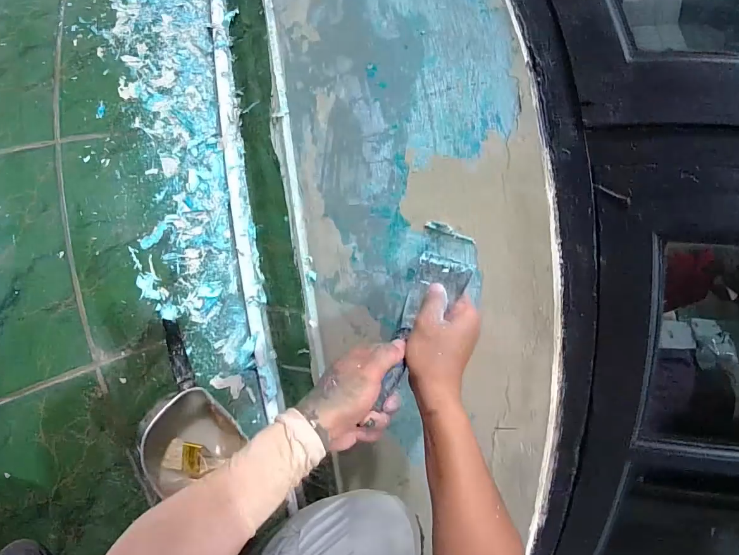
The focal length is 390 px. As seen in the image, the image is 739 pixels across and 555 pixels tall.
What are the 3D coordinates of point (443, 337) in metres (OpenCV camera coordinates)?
(0.069, 0.055, 0.360)

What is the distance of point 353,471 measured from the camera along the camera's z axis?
0.612m

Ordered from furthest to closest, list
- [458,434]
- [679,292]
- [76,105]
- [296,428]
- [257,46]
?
[679,292]
[257,46]
[76,105]
[458,434]
[296,428]

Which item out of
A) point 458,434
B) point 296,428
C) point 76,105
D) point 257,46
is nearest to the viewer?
point 296,428

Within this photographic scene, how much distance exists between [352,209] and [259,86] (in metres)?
0.269

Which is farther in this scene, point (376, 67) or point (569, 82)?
point (376, 67)

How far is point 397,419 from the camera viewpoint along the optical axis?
0.532m

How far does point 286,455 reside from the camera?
0.951 ft

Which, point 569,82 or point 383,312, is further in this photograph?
point 383,312

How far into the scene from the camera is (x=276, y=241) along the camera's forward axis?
605mm

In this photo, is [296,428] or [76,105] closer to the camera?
[296,428]

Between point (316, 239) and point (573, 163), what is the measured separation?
358 mm

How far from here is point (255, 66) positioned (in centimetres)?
54.9

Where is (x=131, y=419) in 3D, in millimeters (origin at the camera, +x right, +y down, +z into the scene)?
(-337, 197, 452)

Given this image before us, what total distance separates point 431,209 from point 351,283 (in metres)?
0.158

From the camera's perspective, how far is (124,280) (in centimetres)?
45.8

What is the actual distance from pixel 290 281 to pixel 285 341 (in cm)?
10.8

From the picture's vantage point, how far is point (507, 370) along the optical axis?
0.407 metres

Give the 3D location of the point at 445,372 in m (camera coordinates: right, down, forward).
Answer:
(0.073, 0.088, 0.357)

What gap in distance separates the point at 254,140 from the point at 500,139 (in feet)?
1.315

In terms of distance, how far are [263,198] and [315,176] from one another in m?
0.125

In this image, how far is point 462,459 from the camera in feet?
1.077

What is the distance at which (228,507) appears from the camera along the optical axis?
253 mm
